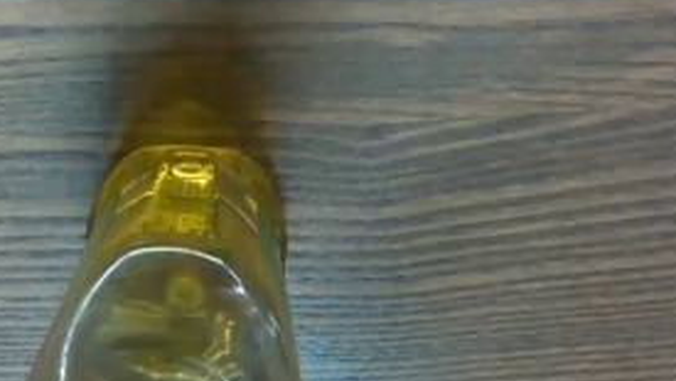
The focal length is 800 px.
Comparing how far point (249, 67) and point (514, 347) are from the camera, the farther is point (514, 347).
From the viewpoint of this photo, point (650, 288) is 206 millimeters away.
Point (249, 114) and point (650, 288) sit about 104 millimeters from each other.
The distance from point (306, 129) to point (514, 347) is 76 millimeters.
